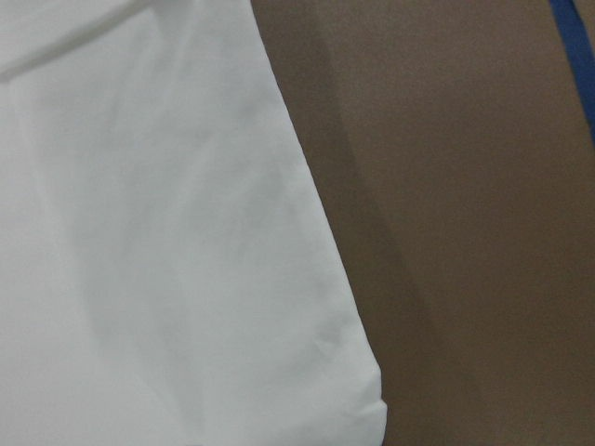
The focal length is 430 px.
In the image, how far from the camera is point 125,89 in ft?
0.655

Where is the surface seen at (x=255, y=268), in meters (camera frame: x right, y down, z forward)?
(-0.019, 0.021, 0.191)

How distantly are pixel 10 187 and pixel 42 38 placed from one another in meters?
0.073

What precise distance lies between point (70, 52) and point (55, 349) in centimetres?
14.2

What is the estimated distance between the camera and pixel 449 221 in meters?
0.180

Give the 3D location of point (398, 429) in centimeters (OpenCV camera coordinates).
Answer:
(4.3, 8.9, 18.4)

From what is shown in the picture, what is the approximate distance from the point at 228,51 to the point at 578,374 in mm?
201

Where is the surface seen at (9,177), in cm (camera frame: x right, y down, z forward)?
(-14.1, -2.2, 20.9)

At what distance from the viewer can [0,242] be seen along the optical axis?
0.209 meters

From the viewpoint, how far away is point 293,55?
0.188 m

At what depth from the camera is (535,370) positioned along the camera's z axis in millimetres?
176

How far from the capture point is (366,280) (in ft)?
0.608

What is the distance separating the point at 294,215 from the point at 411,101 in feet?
0.227

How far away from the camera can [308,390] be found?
0.609 ft

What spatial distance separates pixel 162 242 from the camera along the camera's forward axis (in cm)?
19.8

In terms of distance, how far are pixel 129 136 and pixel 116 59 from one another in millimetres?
36

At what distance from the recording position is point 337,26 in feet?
0.607

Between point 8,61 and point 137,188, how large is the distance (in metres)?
0.092
